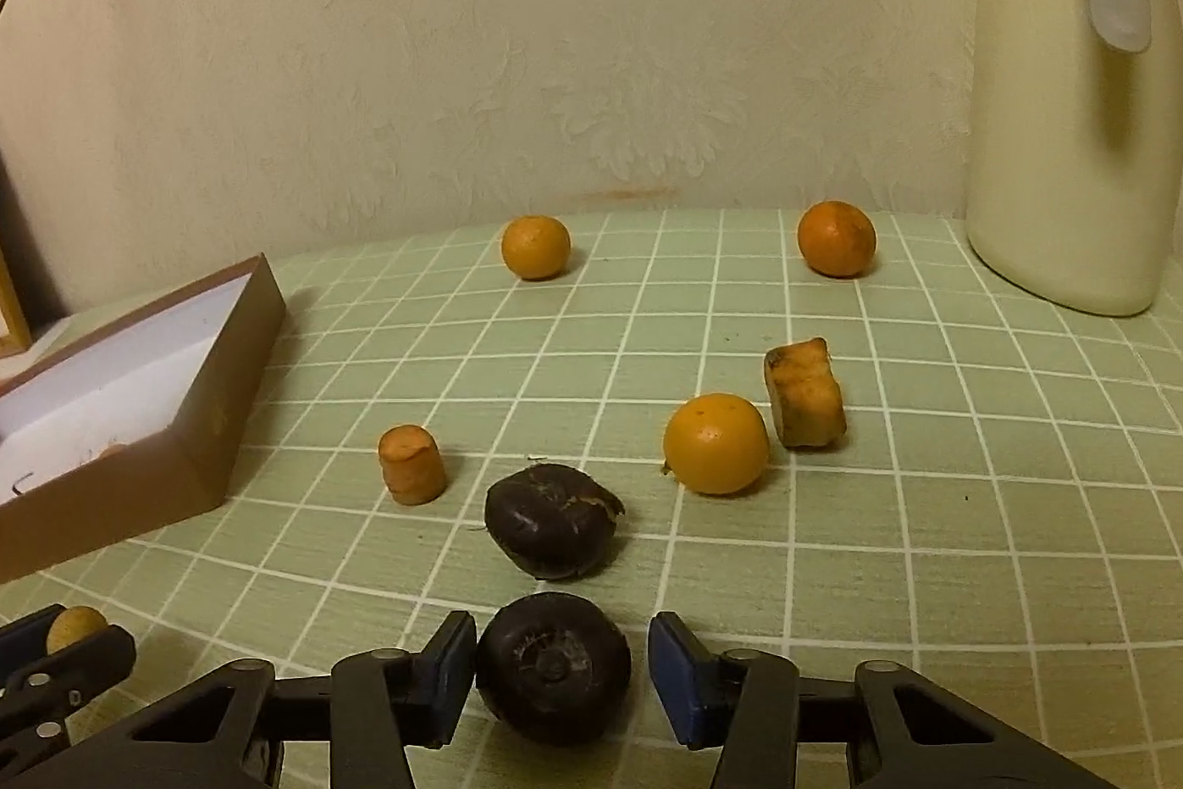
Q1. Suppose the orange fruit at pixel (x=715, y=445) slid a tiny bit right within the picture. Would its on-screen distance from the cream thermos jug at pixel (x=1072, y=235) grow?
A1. no

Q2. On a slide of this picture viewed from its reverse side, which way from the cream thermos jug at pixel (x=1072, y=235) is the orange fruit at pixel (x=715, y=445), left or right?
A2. right

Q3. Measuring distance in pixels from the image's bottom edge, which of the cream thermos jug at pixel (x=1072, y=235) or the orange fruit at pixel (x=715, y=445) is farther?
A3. the cream thermos jug

